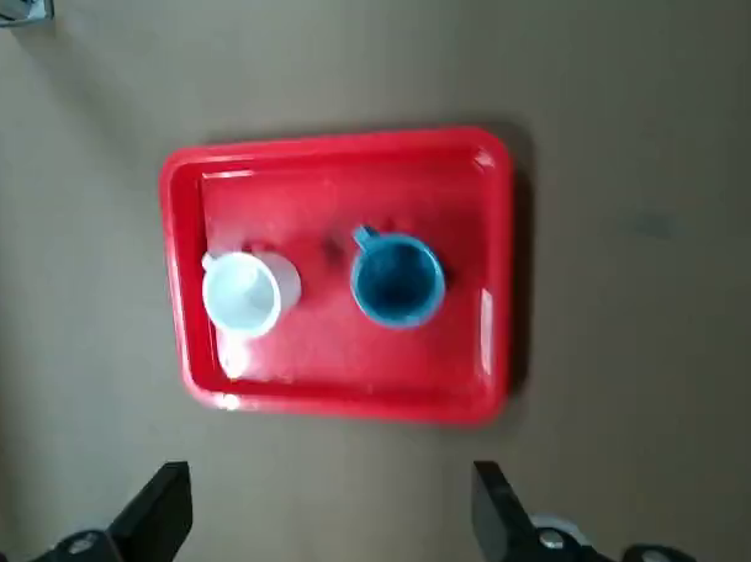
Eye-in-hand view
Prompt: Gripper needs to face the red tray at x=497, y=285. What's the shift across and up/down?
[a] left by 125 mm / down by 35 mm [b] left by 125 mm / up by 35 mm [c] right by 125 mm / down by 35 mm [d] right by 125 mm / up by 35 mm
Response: d

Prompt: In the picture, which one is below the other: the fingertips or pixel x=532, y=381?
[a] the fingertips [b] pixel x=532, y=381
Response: a

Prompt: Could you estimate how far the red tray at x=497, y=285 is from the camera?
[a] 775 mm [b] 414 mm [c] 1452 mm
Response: b

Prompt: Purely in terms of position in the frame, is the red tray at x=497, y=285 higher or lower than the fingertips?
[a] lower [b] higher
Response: b

